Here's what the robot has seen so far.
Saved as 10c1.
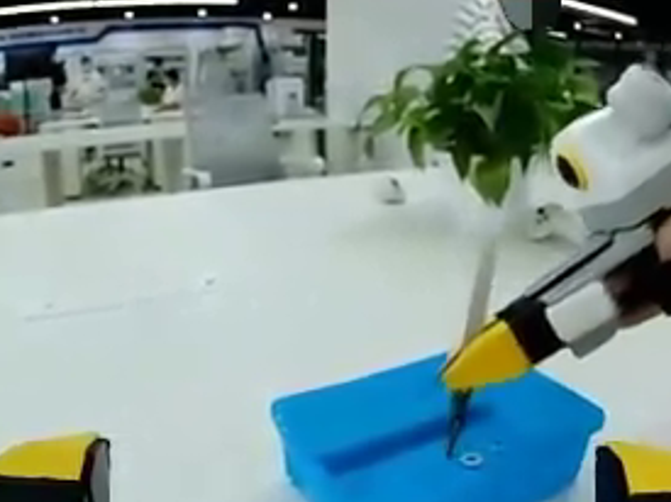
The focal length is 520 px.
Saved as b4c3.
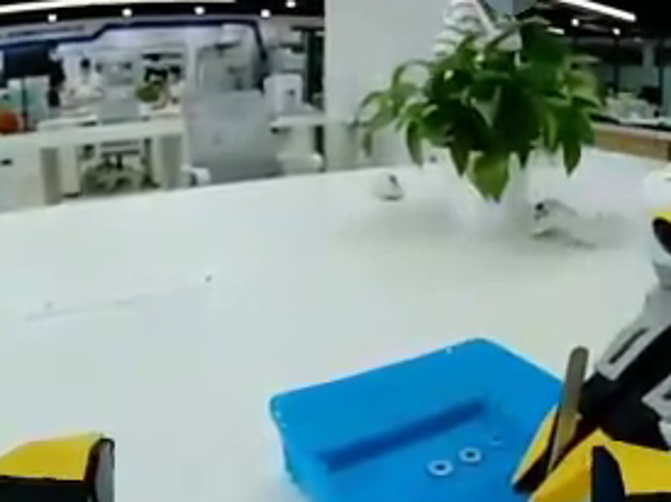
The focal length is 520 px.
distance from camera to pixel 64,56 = 178.3 inches
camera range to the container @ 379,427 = 13.1 inches
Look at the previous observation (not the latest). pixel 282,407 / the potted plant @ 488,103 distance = 21.2 inches
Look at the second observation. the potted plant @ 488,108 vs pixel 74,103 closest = the potted plant @ 488,108
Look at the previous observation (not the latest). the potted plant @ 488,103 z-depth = 26.5 inches
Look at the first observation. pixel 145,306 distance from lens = 21.8 inches
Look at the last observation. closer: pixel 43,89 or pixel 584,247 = pixel 584,247
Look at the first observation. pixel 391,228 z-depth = 33.4 inches
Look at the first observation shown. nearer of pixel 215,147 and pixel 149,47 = pixel 215,147
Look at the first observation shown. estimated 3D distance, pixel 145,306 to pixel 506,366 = 16.9 inches
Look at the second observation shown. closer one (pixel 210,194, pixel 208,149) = pixel 210,194
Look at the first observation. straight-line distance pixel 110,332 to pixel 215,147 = 69.4 inches
